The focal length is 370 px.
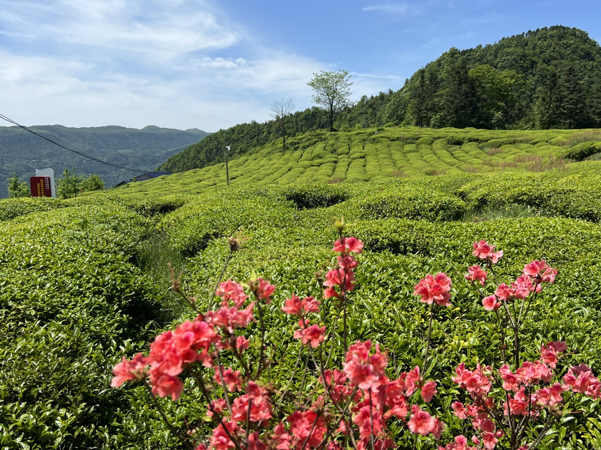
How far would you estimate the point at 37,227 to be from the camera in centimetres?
702

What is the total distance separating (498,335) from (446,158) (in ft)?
105

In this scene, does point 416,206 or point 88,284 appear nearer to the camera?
point 88,284

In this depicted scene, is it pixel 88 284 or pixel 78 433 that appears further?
pixel 88 284

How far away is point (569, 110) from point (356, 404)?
59415 millimetres

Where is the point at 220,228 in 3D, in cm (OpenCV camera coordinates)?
(-167, 6, 800)

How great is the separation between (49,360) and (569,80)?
6007cm

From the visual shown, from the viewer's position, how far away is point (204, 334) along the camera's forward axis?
1.07 metres

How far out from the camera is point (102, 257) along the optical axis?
571cm

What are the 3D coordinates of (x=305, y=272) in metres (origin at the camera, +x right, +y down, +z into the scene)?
(0.07, 0.56, 4.45)

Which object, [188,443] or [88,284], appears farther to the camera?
[88,284]

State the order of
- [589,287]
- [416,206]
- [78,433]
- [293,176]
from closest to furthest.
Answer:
1. [78,433]
2. [589,287]
3. [416,206]
4. [293,176]

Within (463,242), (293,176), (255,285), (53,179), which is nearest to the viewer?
(255,285)

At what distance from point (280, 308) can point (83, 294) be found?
2572 mm

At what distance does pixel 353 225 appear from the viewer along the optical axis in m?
6.77

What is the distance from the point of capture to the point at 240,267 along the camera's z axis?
5.04m

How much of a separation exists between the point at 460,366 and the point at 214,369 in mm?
1669

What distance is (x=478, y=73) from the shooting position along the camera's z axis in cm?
5887

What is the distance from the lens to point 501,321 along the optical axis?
3.12 meters

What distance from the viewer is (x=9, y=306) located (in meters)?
4.00

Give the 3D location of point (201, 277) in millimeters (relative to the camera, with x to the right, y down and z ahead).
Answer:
(-1417, 755, 5522)

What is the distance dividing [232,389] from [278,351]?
68.4 inches

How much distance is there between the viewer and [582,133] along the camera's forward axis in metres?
31.8
